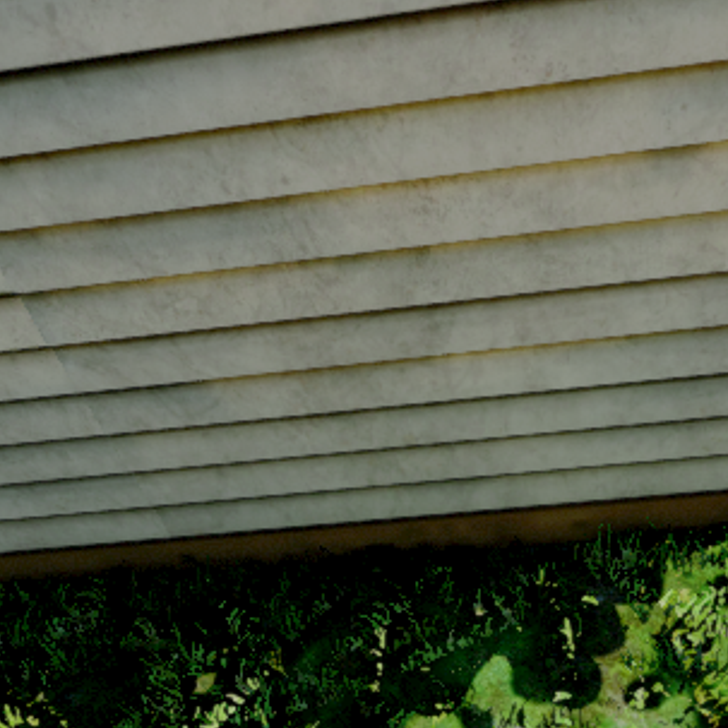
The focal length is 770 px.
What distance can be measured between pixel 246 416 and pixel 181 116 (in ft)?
4.24

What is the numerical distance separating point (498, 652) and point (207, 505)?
153 cm

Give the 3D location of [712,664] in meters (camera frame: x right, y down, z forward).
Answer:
(1.53, 1.32, 3.16)

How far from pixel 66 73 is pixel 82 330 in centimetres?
99

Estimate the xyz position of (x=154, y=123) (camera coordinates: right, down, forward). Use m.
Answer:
(-0.62, -0.72, 2.46)

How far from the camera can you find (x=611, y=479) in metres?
3.42

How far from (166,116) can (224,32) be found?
0.33 metres

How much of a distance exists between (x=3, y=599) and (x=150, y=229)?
2.62 meters

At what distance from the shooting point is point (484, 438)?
3.30m

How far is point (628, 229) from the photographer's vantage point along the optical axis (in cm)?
257

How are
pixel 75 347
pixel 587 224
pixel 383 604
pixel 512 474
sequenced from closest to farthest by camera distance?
pixel 587 224, pixel 75 347, pixel 512 474, pixel 383 604

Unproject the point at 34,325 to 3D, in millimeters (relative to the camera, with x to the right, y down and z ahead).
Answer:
(-1218, -134, 3047)

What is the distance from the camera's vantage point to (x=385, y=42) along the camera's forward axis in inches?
88.4

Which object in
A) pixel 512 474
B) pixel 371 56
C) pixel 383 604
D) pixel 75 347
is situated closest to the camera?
pixel 371 56

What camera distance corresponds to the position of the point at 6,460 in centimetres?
359

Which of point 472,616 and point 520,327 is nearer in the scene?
point 520,327

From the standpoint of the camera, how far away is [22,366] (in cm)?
320

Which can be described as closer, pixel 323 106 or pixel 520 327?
pixel 323 106

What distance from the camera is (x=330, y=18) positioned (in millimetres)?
2206

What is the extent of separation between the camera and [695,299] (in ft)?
8.95

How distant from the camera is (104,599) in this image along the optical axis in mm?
4146

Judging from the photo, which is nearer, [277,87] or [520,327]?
[277,87]

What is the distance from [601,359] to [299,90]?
150 cm
